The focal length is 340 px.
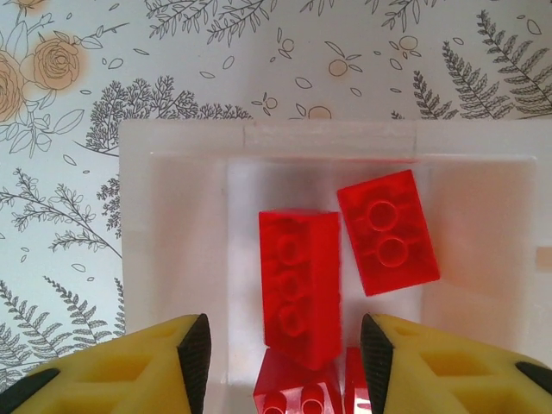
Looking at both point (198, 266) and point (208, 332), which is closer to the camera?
point (208, 332)

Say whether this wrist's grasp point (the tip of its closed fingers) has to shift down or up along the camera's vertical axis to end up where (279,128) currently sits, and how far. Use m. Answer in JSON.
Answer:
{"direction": "up", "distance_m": 0.055}

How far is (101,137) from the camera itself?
17.8 cm

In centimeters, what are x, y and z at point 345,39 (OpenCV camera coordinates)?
(3.2, -8.0, 15.9)

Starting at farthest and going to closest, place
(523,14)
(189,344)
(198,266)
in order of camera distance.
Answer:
1. (523,14)
2. (198,266)
3. (189,344)

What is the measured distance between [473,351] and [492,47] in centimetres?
14.4

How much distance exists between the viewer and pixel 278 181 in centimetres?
16.8

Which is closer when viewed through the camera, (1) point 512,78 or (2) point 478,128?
(2) point 478,128

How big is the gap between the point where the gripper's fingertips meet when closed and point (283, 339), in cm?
5.1

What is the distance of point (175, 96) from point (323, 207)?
94mm

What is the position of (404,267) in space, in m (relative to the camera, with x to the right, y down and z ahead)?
(0.050, 0.024, 0.132)

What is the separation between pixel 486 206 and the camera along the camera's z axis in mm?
102

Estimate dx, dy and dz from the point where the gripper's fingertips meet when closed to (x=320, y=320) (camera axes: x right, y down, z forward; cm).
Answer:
(1.5, 1.0, 3.9)

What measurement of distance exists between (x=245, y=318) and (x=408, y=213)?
0.329 ft

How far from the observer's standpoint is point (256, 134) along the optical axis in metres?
0.090

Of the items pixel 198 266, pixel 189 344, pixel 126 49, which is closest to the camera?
pixel 189 344

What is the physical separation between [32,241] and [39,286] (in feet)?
0.086

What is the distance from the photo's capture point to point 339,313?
0.457 feet

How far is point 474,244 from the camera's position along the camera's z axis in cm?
10.7

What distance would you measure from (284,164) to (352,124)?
0.271 feet

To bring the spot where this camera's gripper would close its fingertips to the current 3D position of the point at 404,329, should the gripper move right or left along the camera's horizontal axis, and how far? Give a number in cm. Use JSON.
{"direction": "right", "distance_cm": 2.8}

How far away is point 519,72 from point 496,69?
0.40 inches

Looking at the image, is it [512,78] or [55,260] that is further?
[55,260]

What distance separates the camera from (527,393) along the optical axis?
0.178 ft

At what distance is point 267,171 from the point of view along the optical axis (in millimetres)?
168

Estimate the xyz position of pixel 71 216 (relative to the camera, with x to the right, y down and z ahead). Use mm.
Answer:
(-115, 5, 184)

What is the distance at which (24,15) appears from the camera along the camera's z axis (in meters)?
0.176
